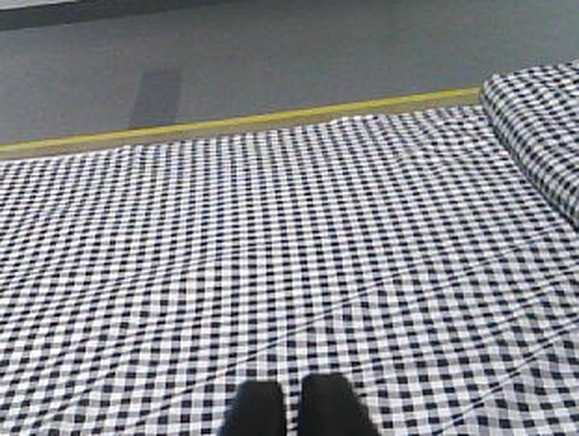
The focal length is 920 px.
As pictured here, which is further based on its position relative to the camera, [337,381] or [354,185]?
[354,185]

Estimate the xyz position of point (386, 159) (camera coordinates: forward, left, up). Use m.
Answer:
(1.361, -0.144, 0.087)

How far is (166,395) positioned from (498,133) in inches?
28.13

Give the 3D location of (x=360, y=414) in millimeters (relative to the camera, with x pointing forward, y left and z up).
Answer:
(106, -8, -23)

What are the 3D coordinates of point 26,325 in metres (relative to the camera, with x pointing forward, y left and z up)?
(1.054, 0.299, -0.122)

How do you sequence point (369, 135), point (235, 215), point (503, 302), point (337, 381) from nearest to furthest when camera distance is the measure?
point (337, 381), point (503, 302), point (235, 215), point (369, 135)

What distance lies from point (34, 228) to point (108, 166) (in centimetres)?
21.4

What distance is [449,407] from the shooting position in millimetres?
824

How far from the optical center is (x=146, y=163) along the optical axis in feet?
4.820

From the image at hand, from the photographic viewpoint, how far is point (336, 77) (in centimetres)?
340.4

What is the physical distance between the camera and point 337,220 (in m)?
1.191

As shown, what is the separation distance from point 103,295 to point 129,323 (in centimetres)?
8.3

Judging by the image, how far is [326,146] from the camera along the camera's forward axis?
1.438 meters

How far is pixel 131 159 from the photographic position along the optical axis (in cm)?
149.2

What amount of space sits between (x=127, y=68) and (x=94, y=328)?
9.763 ft

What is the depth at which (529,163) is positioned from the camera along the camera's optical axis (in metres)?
1.231

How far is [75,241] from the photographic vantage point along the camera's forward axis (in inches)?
48.72

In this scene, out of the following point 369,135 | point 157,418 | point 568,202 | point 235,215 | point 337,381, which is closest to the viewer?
point 337,381

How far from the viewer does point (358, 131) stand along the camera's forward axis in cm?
146.9

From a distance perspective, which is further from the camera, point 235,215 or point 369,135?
point 369,135

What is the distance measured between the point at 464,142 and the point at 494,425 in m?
0.654

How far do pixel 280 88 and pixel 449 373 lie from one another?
2.581 m

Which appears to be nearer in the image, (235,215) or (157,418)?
(157,418)
